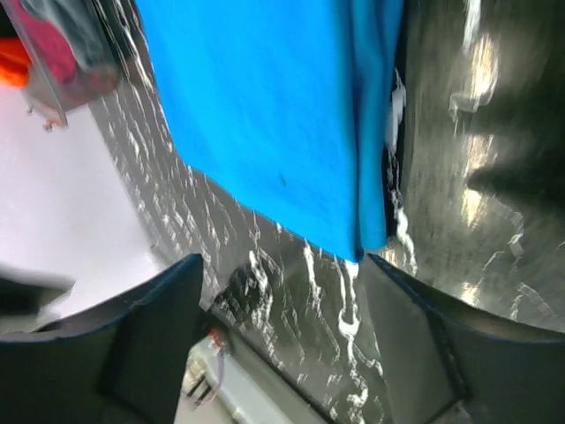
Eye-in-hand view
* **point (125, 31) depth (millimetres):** 364
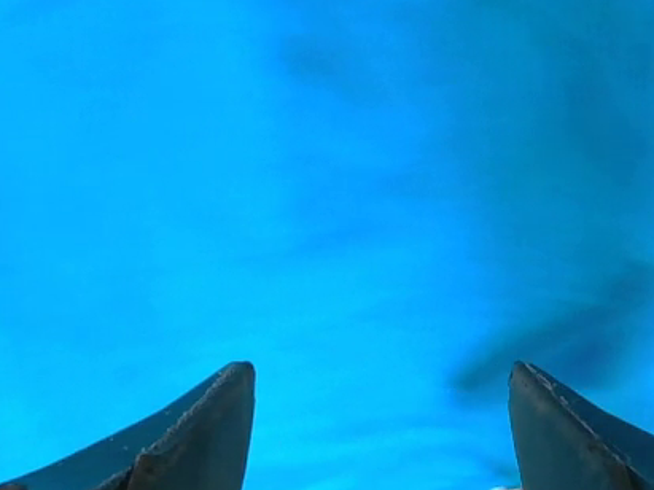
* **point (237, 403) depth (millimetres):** 134
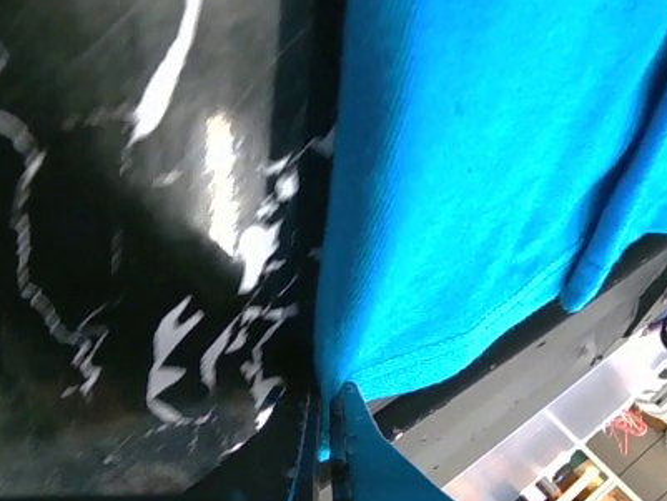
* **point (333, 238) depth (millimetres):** 110
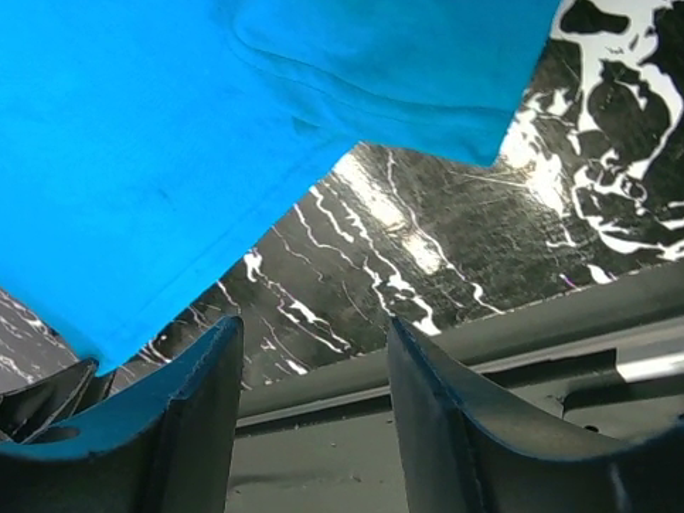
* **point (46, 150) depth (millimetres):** 296
